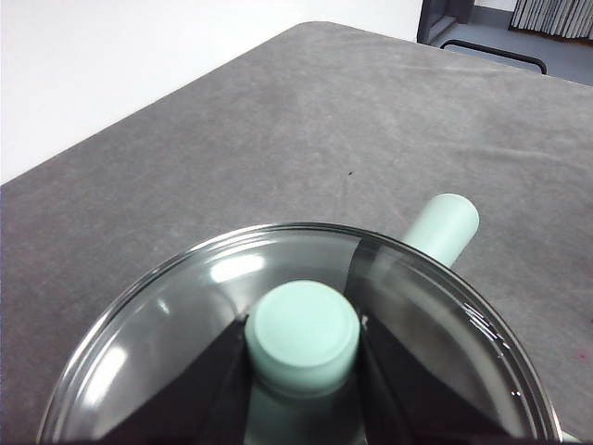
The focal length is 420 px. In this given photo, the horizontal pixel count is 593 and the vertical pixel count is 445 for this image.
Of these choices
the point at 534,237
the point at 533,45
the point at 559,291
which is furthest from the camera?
the point at 533,45

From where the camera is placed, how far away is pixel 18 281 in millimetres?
344

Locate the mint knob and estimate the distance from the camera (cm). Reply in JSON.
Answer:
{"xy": [303, 335], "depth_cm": 10.7}

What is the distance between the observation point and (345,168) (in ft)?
1.506

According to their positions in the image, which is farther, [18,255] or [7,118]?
[7,118]

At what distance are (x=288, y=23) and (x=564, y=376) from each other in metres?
0.665

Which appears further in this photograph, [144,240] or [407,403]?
[144,240]

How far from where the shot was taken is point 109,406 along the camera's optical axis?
0.482 ft

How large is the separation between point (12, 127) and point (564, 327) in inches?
20.80

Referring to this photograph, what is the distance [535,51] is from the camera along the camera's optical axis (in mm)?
2602

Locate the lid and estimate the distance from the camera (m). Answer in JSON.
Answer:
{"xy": [168, 335], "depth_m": 0.167}

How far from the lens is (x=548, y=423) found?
13.3 cm

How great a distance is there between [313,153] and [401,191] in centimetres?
11.0

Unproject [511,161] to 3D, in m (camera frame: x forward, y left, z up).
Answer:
(0.472, -0.232, 0.068)

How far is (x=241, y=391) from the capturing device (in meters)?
0.103

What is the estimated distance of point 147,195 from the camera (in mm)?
421

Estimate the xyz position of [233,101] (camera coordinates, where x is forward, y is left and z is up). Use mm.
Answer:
(557, 93, 161)

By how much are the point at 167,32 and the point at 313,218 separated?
12.66 inches

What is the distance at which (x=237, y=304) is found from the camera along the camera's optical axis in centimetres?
18.1
